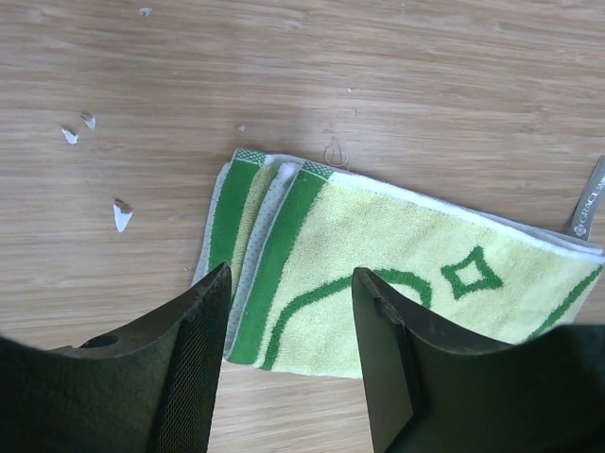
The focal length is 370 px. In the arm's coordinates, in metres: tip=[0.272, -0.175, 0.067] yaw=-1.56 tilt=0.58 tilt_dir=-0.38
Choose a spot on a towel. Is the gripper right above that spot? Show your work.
Towel: pixel (295, 222)
Spot straight below the gripper: (273, 233)
Offset right in the picture ≈ 0.011 m
Offset up in the picture ≈ 0.006 m
Picture right, in the arm's axes = (cos(yaw), sin(yaw)) = (cos(-1.56), sin(-1.56)) = (0.011, -1.000)
Picture up, in the arm's axes = (-sin(yaw), cos(yaw)) = (1.000, 0.011)
Move = offset right × picture right + offset up × picture up = 0.011 × (0.011, -1.000) + 0.006 × (1.000, 0.011) = (0.006, -0.011) m
New position = tip + move = (0.272, -0.175) + (0.006, -0.011) = (0.278, -0.186) m
Distance to move = √(0.006² + (-0.011)²) = 0.013 m
Lined up (within 0.02 m)? 0.013 < 0.02, so yes
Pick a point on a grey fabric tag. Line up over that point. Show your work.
Grey fabric tag: pixel (587, 207)
Spot straight below the gripper: (273, 233)
Offset right in the picture ≈ 0.220 m
Offset up in the picture ≈ -0.003 m
Picture right, in the arm's axes = (cos(yaw), sin(yaw)) = (cos(-1.56), sin(-1.56)) = (0.011, -1.000)
Picture up, in the arm's axes = (-sin(yaw), cos(yaw)) = (1.000, 0.011)
Move = offset right × picture right + offset up × picture up = 0.220 × (0.011, -1.000) + (-0.003) × (1.000, 0.011) = (-0.001, -0.220) m
New position = tip + move = (0.272, -0.175) + (-0.001, -0.220) = (0.271, -0.395) m
Distance to move = √((-0.001)² + (-0.220)²) = 0.220 m
Already lined up (within 0.02 m)? 0.220 ≥ 0.02, so no
